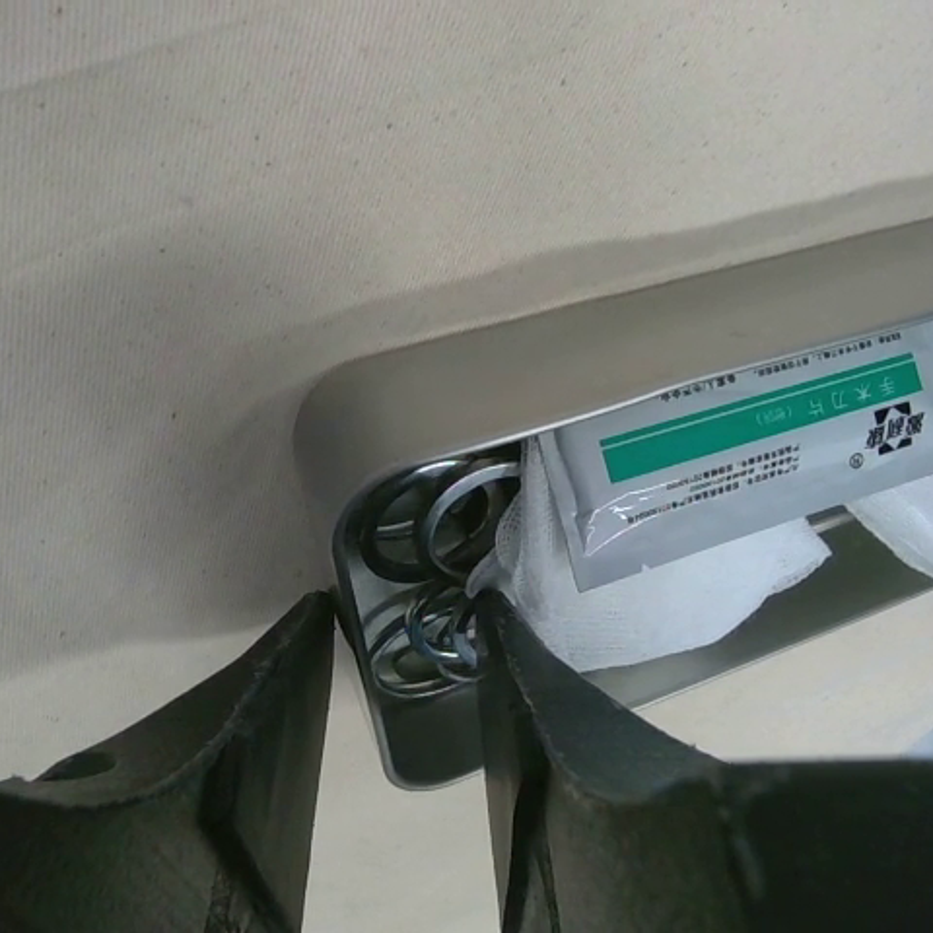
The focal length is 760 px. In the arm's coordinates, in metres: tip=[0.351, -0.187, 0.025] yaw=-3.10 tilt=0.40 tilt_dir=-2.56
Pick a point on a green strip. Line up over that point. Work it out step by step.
Green strip: at (675, 442)
Where the gripper would land: (406, 597)
Error right in the picture ≈ 0.044 m
Error up in the picture ≈ 0.036 m
Picture right, in the arm's axes = (cos(yaw), sin(yaw)) = (cos(-3.10), sin(-3.10)) = (-0.999, -0.042)
Picture up, in the arm's axes = (-sin(yaw), cos(yaw)) = (0.042, -0.999)
Move = error right × picture right + error up × picture up = 0.044 × (-0.999, -0.042) + 0.036 × (0.042, -0.999) = (-0.042, -0.038) m
New position = tip + move = (0.351, -0.187) + (-0.042, -0.038) = (0.309, -0.225) m
Length of the move = √((-0.042)² + (-0.038)²) = 0.057 m
Lined up before the move (within 0.02 m)? 0.057 ≥ 0.02, so no
